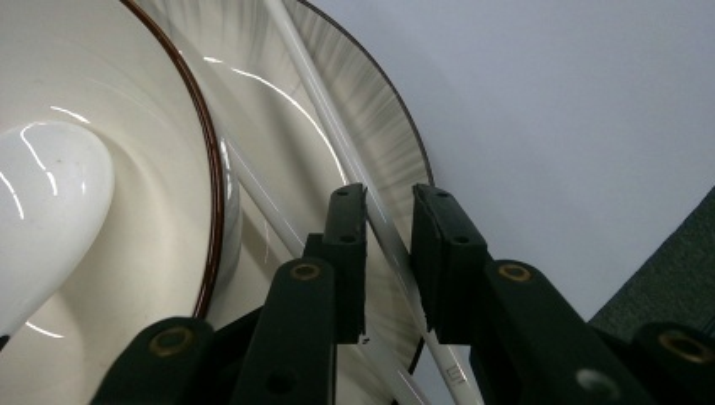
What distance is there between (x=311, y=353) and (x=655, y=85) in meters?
0.207

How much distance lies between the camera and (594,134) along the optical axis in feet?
0.543

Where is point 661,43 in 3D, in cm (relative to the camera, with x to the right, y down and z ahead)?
(14.8, -7.7, 17.7)

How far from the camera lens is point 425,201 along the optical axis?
3.68 inches

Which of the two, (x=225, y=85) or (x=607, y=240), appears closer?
(x=225, y=85)

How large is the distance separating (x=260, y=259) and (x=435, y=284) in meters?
0.074

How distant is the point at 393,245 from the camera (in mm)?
106

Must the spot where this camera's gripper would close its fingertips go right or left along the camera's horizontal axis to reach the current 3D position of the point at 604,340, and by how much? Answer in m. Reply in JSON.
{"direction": "right", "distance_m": 0.032}

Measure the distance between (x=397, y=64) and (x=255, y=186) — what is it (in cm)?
8.1

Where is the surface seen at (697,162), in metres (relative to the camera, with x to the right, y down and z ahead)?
(0.159, -0.018, 0.170)

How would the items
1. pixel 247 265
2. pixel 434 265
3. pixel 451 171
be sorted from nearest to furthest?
pixel 434 265
pixel 247 265
pixel 451 171

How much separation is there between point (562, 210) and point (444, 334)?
0.108 m

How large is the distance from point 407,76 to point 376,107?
0.042 m

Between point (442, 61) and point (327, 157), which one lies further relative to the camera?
point (442, 61)

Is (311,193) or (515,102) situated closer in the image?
(311,193)

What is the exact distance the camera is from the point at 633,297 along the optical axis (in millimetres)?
848

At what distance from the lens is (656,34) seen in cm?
17.7

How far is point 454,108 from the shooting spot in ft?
0.523

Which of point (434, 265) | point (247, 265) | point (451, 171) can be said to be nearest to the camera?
point (434, 265)

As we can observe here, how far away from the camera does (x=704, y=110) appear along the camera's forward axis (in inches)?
6.86

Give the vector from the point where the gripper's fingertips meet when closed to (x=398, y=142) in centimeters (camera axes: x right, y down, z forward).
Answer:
(0.5, -2.7, 1.2)

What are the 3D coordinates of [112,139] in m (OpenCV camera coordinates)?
(-0.094, -0.024, 0.139)

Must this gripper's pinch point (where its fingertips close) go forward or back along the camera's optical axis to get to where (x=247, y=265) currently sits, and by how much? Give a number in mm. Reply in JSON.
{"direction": "forward", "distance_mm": 19}

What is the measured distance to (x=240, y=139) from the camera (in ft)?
0.444

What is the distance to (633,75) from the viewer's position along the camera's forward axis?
0.566 ft

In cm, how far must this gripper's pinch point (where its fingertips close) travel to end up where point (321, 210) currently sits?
3.1

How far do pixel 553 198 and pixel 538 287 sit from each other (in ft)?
0.353
